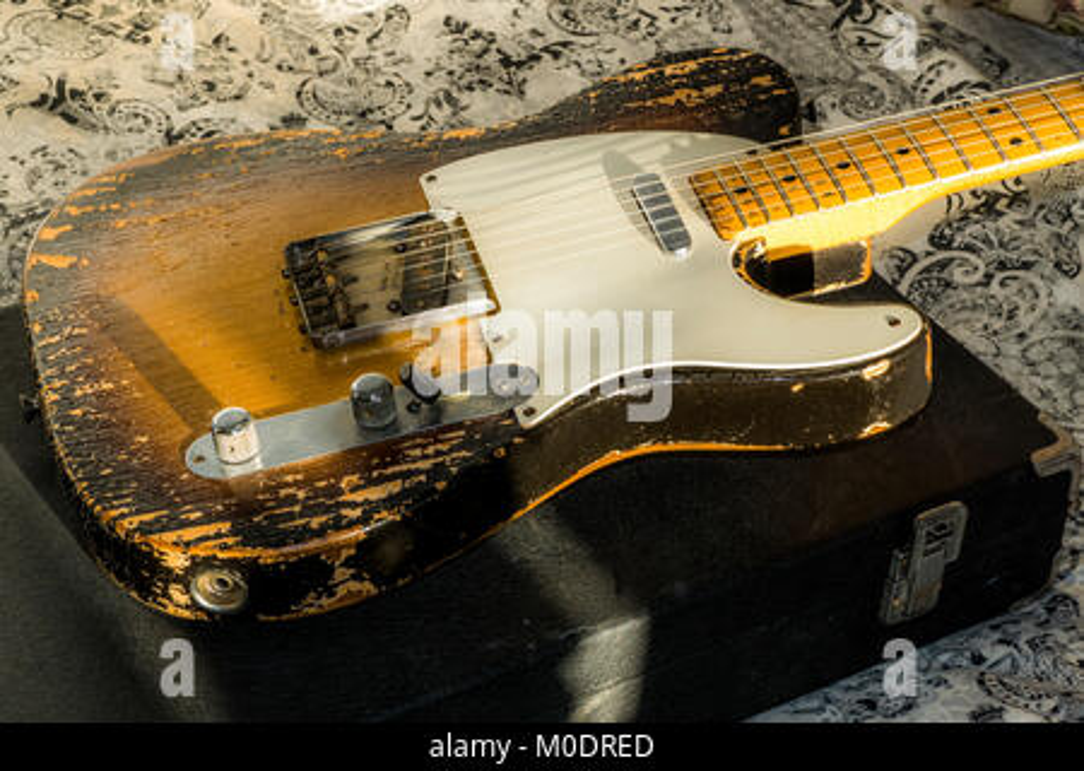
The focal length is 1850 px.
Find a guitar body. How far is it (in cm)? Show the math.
Pixel: (415, 499)
Opposite edges: (46, 405), (863, 268)
Apparent span = √((863 − 46)² + (405 − 268)²) = 828 px
Real span ≈ 35.7 cm
Distance from the camera = focal length × real span ÷ apparent span = 1850 × 35.7 ÷ 828 = 79.8 cm
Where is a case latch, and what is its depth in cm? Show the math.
Pixel: (923, 562)
Opposite edges: (890, 622), (957, 502)
Apparent span = √((957 − 890)² + (622 − 502)²) = 137 px
Real span ≈ 6.1 cm
Distance from the camera = focal length × real span ÷ apparent span = 1850 × 6.1 ÷ 137 = 82.4 cm
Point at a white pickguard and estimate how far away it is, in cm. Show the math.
Pixel: (627, 268)
Opposite edges: (425, 181), (882, 355)
Apparent span = √((882 − 425)² + (355 − 181)²) = 489 px
Real span ≈ 21.7 cm
Distance from the camera = focal length × real span ÷ apparent span = 1850 × 21.7 ÷ 489 = 82.1 cm
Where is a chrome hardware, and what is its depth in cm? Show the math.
Pixel: (355, 432)
Opposite edges: (189, 466), (538, 381)
Apparent span = √((538 − 189)² + (466 − 381)²) = 359 px
Real span ≈ 15.0 cm
Distance from the camera = focal length × real span ÷ apparent span = 1850 × 15.0 ÷ 359 = 77.3 cm
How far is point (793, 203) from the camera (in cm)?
84.2
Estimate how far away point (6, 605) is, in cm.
78.4
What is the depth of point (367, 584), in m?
0.77
